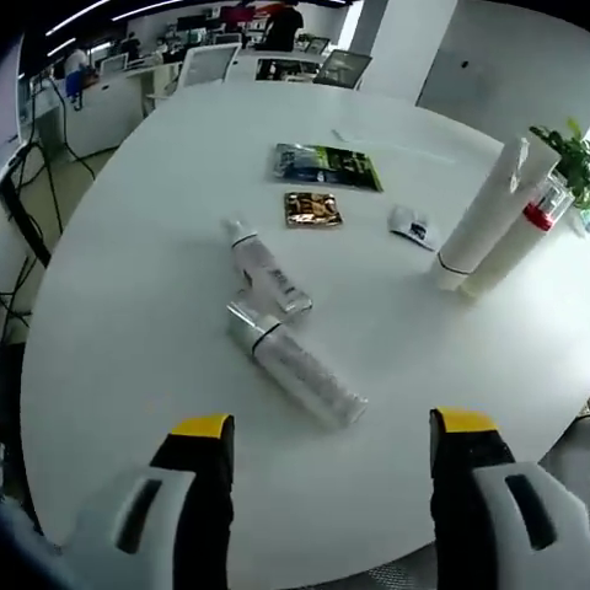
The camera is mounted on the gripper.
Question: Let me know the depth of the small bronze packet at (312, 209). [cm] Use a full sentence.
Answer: Relative to the camera, the small bronze packet at (312, 209) sits at a depth of 29cm.

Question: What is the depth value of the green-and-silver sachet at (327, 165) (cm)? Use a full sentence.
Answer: Measured from the camera, the green-and-silver sachet at (327, 165) is 35cm away.

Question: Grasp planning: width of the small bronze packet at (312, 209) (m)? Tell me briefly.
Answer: The small bronze packet at (312, 209) is roughly 0.06m across.

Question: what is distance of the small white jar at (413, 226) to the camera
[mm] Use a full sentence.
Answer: The camera is separated from the small white jar at (413, 226) by 311mm.

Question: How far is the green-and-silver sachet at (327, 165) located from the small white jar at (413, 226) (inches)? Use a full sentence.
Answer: The distance separating the green-and-silver sachet at (327, 165) and the small white jar at (413, 226) is roughly 6in.

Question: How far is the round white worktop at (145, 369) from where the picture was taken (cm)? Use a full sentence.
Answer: The distance between the lens and the round white worktop at (145, 369) is 16cm.

